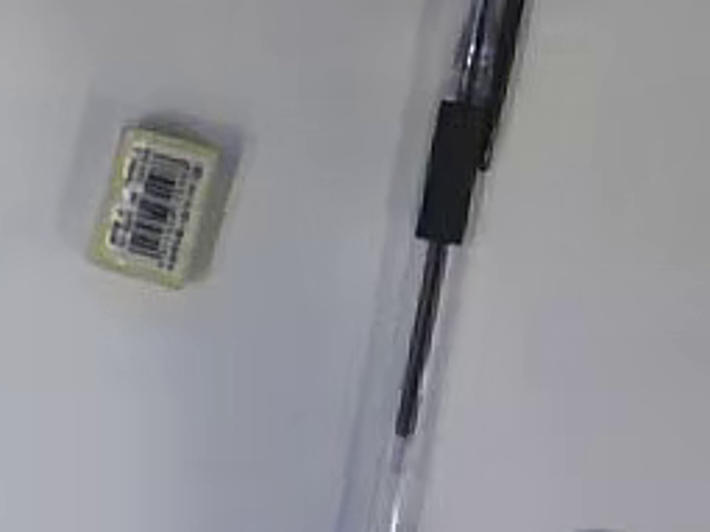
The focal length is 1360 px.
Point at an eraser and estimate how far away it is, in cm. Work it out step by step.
Pixel: (165, 204)
Edges: (143, 279), (184, 128)
Apparent size = √((184 − 143)² + (279 − 128)²) = 156 px
True size ≈ 3.5 cm
Distance from the camera = focal length × true size ÷ apparent size = 1360 × 3.5 ÷ 156 = 30.5 cm
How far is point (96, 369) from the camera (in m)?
0.313
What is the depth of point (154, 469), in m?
0.313
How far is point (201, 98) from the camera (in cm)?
30.4
